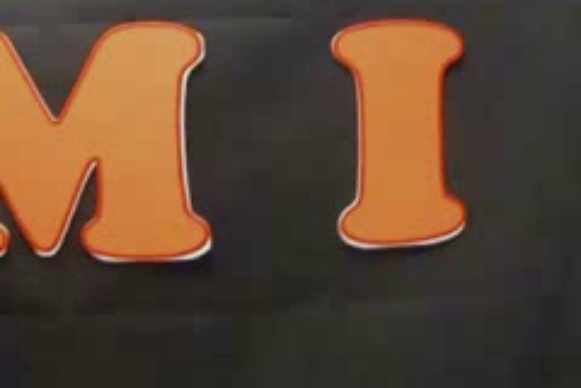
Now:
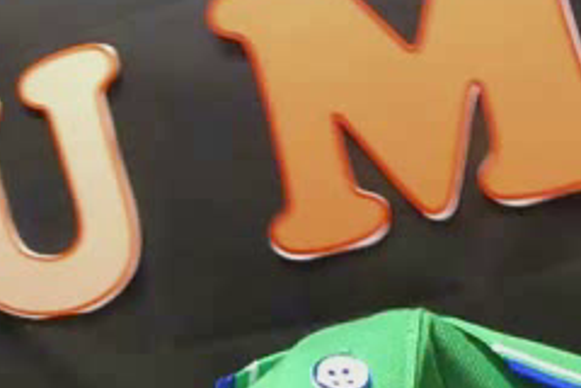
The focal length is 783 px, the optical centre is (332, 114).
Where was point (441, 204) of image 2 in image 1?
[48, 245]
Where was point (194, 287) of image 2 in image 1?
out of view
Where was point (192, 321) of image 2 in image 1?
out of view
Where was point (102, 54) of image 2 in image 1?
out of view
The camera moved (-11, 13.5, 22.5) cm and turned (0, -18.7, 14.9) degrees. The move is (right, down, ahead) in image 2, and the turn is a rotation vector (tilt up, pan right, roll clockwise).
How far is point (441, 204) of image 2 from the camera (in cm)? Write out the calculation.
Match in image 1: (48, 245)
Lens distortion: too large to triangulate
Depth by eye ≈ 78.3 cm
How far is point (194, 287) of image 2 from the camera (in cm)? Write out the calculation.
Match in image 1: out of view, so can't triangulate
Depth by eye ≈ 82.8 cm
